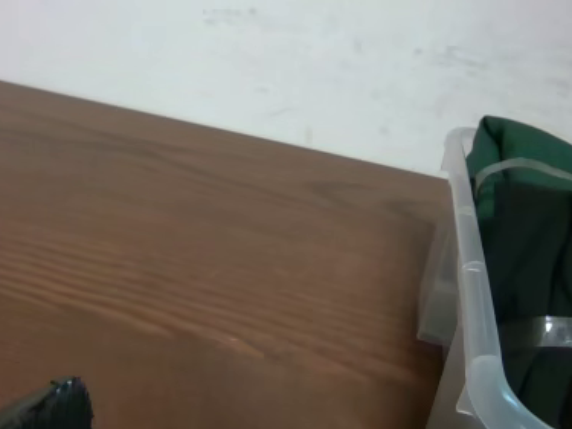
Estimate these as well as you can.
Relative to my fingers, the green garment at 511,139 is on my right.
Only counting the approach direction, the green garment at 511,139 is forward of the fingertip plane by 24.6 centimetres.
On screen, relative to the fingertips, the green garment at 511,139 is higher.
